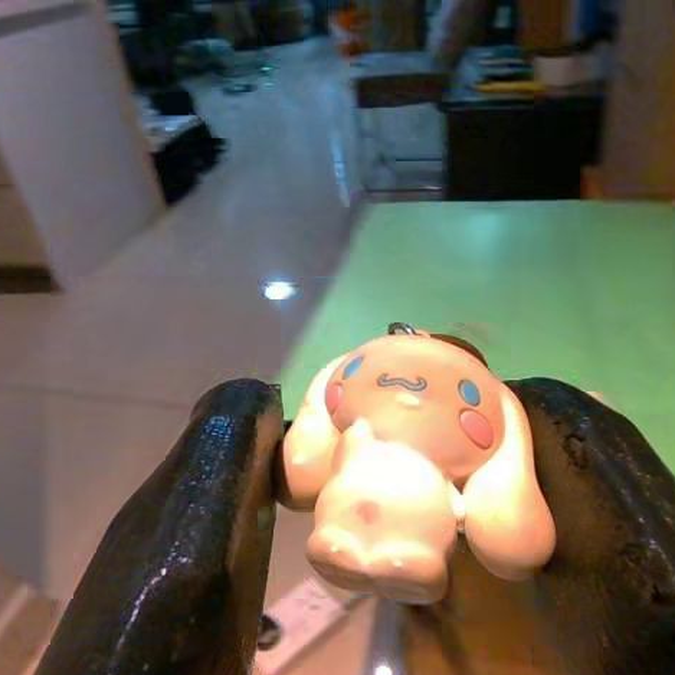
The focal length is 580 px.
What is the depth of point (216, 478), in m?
0.068
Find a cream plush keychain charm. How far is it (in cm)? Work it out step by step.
Location: (409, 445)
Edge pixels: (372, 340), (439, 599)
Size in pixels = sqrt((439 - 372)**2 + (599 - 340)**2) = 268 px
Real size ~ 4.0 cm
Distance from the camera = focal length * real size / size in pixels = 580 * 4.0 / 268 = 8.7 cm
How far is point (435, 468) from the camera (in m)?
0.080
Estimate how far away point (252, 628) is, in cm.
7.2
